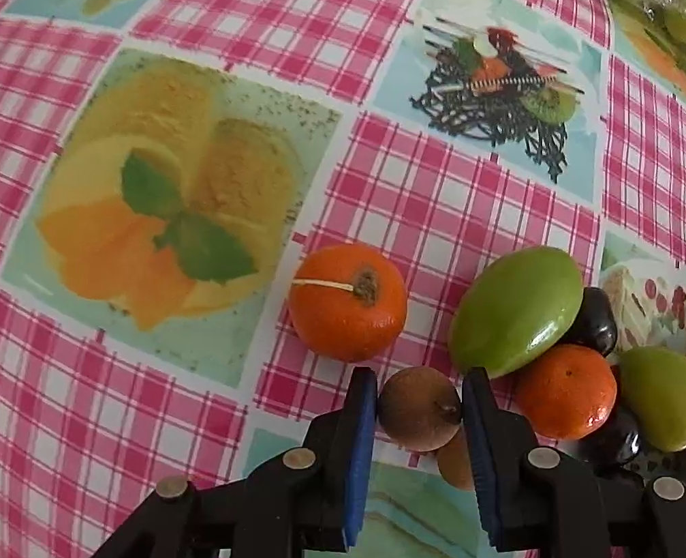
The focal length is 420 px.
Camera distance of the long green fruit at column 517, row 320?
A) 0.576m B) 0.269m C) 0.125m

C

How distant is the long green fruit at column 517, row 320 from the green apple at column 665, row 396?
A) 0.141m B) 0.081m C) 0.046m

B

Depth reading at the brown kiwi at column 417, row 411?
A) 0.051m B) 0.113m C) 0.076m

B

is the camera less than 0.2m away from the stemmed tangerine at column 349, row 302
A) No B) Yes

B

